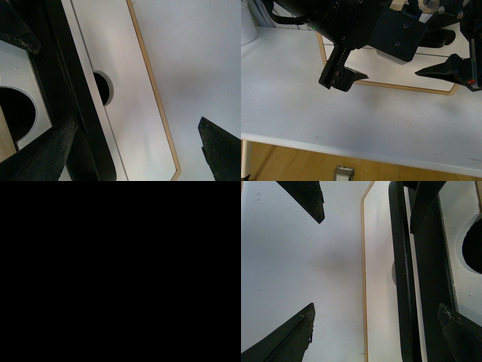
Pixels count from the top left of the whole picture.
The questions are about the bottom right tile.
(1) If you measured from the camera, would point 309,318 or point 258,207 be closer?
1: point 258,207
2: point 309,318
Solution: 2
(2) Camera distance of the drawer at 466,286?
1: 0.163m
2: 0.097m
Solution: 2
(3) Next: depth of point 347,341 minus depth of point 386,292.
1: 0.078m
2: 0.047m
Solution: 2
(4) I'd like the distance from the camera to point 303,248.
1: 0.471m
2: 0.335m
3: 0.239m
Solution: 3
(5) Could you work out the distance between the drawer at 466,286 and point 249,198?
1: 0.192m
2: 0.295m
Solution: 2
